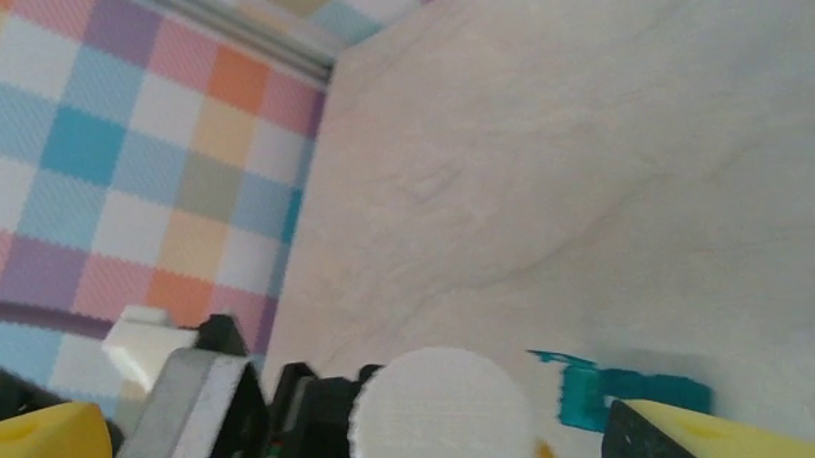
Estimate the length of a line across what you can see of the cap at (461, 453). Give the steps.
Real span ≈ 4.0 cm
Edge pixels: (350, 453), (534, 453)
Span in pixels = 534 − 350 = 184 px
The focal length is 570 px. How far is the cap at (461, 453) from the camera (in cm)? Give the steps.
Depth = focal length × real span ÷ span in pixels = 570 × 4.0 ÷ 184 = 12.4 cm
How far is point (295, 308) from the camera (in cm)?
74.9
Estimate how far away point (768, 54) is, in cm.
34.7
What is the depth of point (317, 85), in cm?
93.9
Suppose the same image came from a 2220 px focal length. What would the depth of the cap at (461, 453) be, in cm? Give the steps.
Depth = focal length × real span ÷ span in pixels = 2220 × 4.0 ÷ 184 = 48.3 cm
